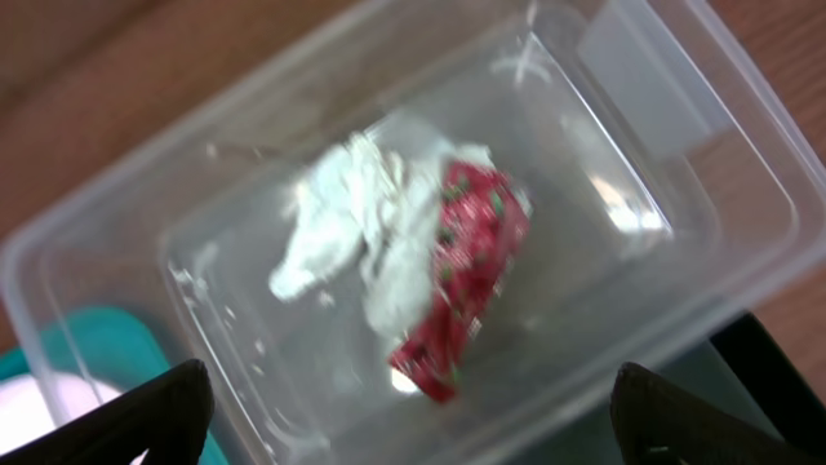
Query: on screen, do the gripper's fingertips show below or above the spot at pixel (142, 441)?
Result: In the image, the gripper's fingertips are above the spot at pixel (142, 441).
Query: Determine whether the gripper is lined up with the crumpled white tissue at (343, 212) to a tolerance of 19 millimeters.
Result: No
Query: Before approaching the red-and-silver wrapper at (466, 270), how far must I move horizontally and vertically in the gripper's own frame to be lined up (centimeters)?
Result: Shift 3.0 centimeters to the right and 4.1 centimeters down.
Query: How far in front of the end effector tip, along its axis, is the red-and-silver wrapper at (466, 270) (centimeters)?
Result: About 12.3 centimeters along the axis.
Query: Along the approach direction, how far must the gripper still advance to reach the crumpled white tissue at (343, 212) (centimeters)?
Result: The crumpled white tissue at (343, 212): 15.0 centimeters.
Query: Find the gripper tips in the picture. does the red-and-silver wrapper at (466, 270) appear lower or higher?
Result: In the picture, the red-and-silver wrapper at (466, 270) appears higher than the gripper tips.
